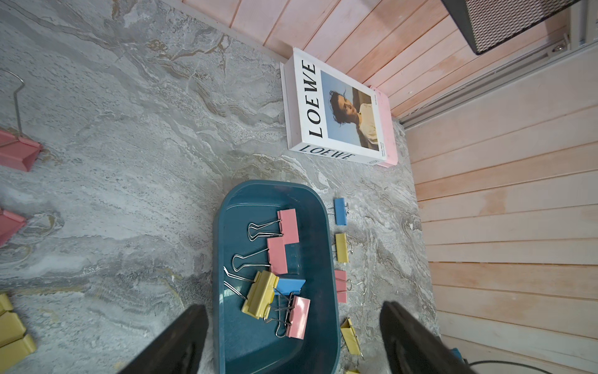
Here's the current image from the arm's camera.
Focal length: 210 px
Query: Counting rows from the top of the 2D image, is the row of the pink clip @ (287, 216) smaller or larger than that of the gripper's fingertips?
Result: The row number is smaller for the pink clip @ (287, 216).
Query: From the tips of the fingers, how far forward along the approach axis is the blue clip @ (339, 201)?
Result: 0.299 m in the pointing direction.
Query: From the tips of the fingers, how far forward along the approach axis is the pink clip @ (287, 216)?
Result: 0.212 m in the pointing direction.
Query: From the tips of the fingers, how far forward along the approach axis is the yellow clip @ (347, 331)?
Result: 0.159 m in the pointing direction.
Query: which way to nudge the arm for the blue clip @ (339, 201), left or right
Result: Right, that's it.
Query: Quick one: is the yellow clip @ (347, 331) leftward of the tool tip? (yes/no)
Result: No
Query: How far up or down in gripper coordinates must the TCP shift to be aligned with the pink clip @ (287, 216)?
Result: The gripper should go 0.091 m down.
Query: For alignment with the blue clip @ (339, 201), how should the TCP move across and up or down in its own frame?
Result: Move the gripper 0.091 m right and 0.117 m down.
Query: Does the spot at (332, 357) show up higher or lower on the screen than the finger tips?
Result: The spot at (332, 357) is lower in the image.
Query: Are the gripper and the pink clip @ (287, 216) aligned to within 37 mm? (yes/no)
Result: No
